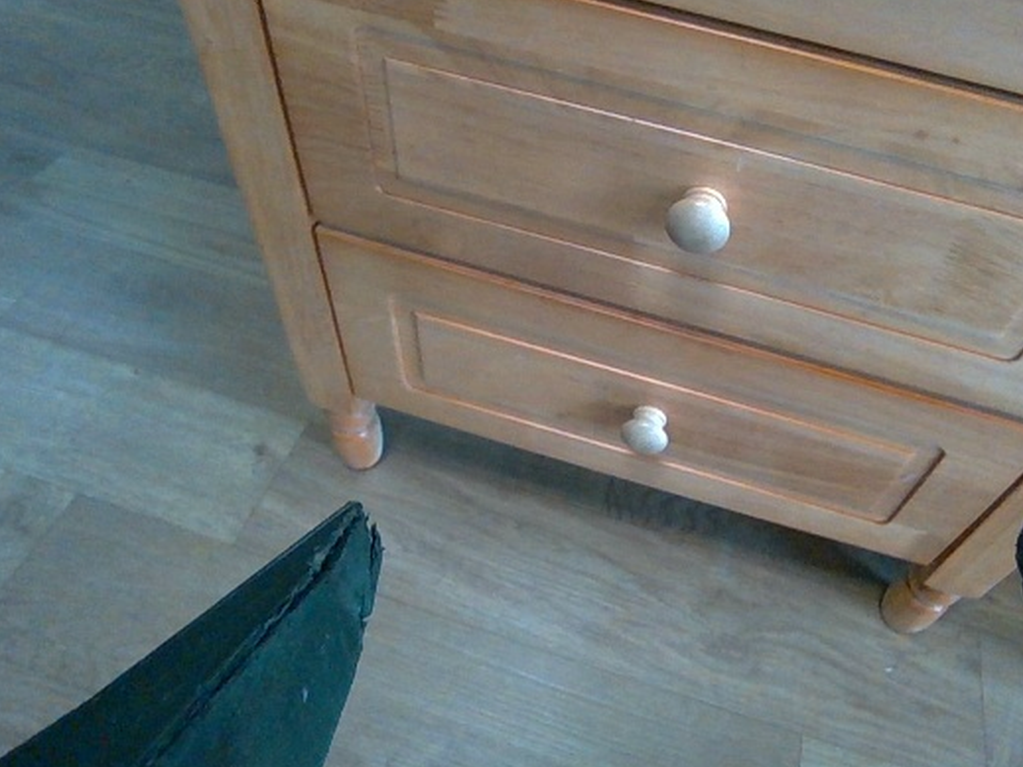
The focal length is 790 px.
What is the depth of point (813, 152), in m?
0.286
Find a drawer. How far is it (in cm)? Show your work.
Position in the image: (805, 446)
Opposite edges: (338, 315), (995, 499)
Span in the image = sqrt((995 - 338)^2 + (499 - 315)^2) = 682 px
Actual span: about 36.6 cm
Depth = focal length * actual span / span in the image = 790 * 36.6 / 682 = 42.4 cm
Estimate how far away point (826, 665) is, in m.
0.536
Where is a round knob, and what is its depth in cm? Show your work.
Position in the image: (700, 213)
Opposite edges: (697, 188), (697, 253)
Span in the image = 253 - 188 = 65 px
Actual span: about 2.5 cm
Depth = focal length * actual span / span in the image = 790 * 2.5 / 65 = 30.4 cm
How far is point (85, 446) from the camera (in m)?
0.586
